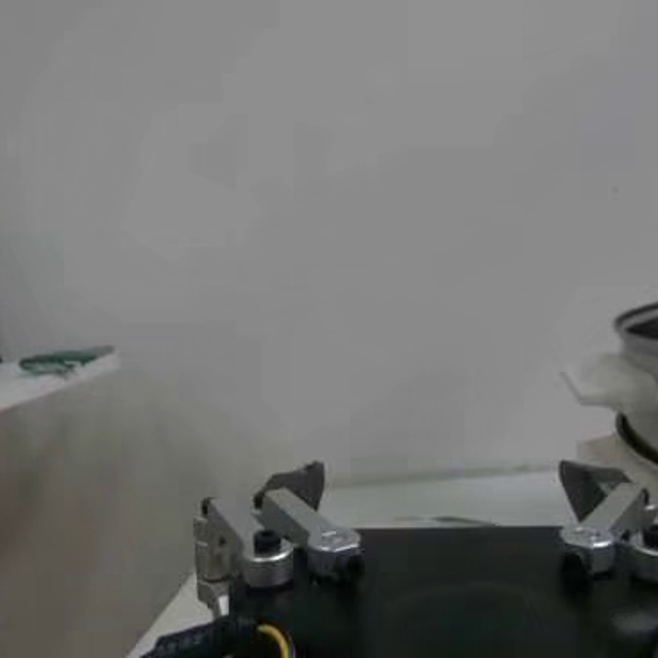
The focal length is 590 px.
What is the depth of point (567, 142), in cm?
66.2
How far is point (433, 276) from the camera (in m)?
0.70
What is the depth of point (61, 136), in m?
0.72
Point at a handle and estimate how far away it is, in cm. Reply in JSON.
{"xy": [608, 383], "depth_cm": 35.1}
